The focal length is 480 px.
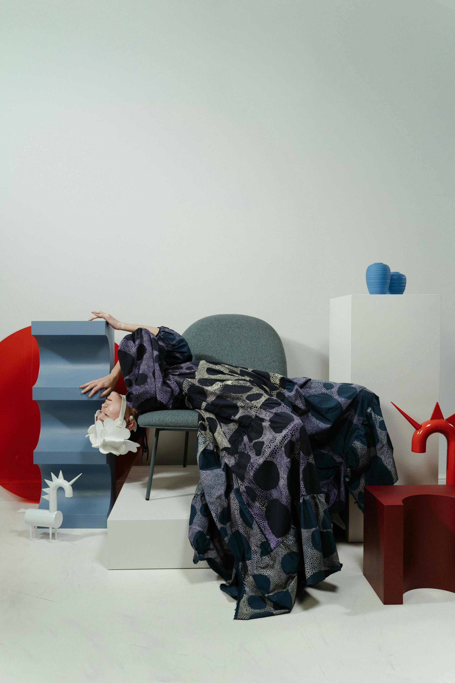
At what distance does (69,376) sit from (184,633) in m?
1.22

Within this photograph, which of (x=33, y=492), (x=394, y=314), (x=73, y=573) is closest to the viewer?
(x=73, y=573)

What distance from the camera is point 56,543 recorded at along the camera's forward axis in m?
1.98

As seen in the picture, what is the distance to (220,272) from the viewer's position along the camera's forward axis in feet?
8.55

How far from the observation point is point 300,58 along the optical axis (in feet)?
8.55

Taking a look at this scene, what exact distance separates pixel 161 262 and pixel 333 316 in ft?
3.15

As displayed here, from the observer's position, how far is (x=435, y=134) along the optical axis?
2.70m

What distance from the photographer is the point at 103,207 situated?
255 centimetres

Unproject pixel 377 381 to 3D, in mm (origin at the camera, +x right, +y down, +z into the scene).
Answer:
(633, 168, 2028)

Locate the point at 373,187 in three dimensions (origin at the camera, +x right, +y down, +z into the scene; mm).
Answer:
(805, -851, 2663)

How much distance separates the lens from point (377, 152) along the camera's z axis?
2663 mm

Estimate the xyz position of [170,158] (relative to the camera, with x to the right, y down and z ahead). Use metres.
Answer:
(-0.31, -0.98, 2.57)

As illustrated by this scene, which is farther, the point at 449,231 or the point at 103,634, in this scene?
the point at 449,231

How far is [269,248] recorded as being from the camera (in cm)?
262

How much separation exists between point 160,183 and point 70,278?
2.29 feet

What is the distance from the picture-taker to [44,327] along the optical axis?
2105mm

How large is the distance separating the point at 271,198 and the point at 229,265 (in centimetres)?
43

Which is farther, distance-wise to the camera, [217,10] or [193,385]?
[217,10]

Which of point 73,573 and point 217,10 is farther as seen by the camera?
point 217,10

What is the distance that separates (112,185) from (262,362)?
1.24 metres

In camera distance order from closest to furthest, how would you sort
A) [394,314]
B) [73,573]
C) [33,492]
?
[73,573], [394,314], [33,492]

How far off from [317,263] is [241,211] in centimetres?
50

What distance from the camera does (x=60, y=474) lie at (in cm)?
205
